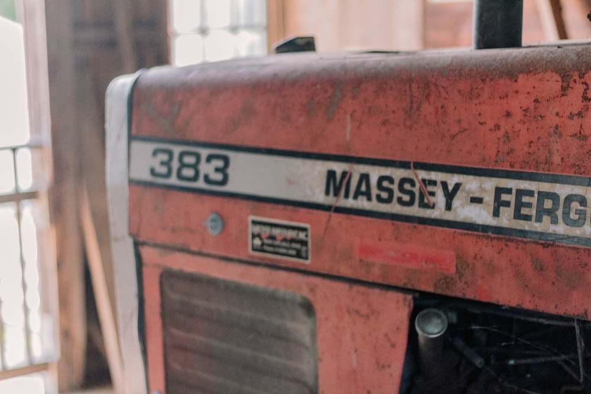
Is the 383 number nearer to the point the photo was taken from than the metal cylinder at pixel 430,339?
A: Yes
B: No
B: No
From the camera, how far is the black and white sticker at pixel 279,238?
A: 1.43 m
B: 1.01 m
A: 1.43 m
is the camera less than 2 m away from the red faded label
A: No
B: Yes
B: Yes
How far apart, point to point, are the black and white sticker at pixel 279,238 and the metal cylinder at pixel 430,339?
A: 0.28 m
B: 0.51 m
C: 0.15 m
A: 0.28 m
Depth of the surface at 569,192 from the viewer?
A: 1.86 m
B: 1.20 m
B: 1.20 m
